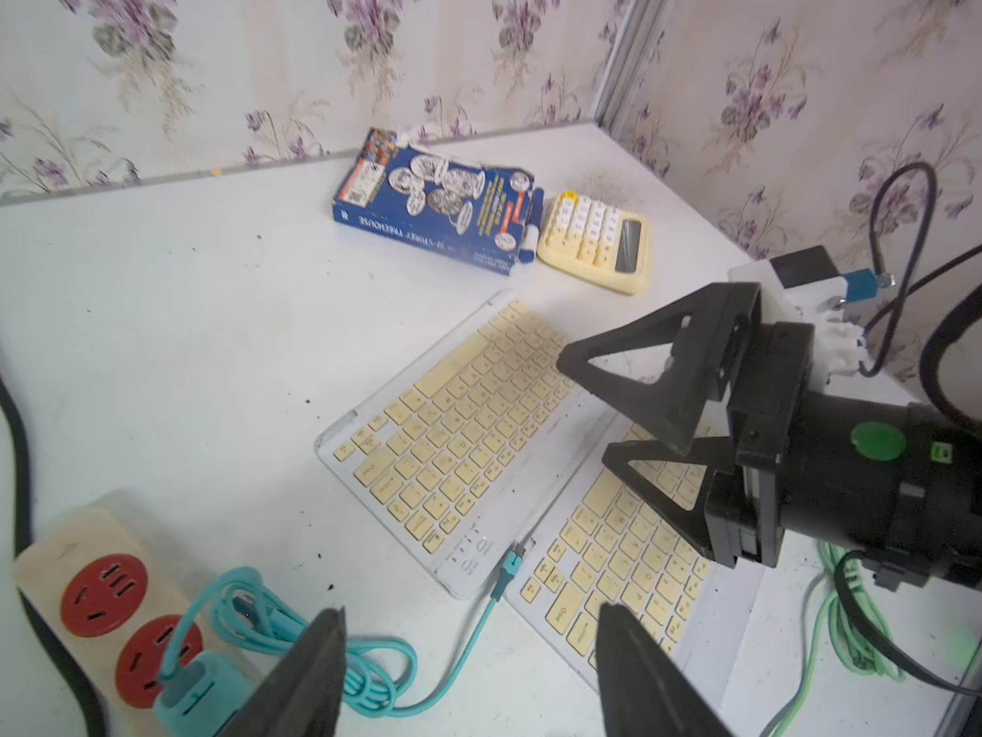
how far do I still have to push forward to be even with the blue box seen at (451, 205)
Use cm. A rough figure will do. Digits only.

44

what sideways move puts the gripper in line with the blue box, in cm? A rough figure will do. Digits only. Count left as positive.

3

How far away along the pointing direction is the wireless keyboard seen at (460, 451) from the gripper fingertips, in cm? A rough figure will do. Digits only.

22

The blue box: how far above or below the gripper axis, as the wrist camera sees it, in cm? A rough figure will do. Digits only. Count up as positive.

3

Left or right: where is the wireless keyboard seen at (460, 451) relative to the jaws?

left

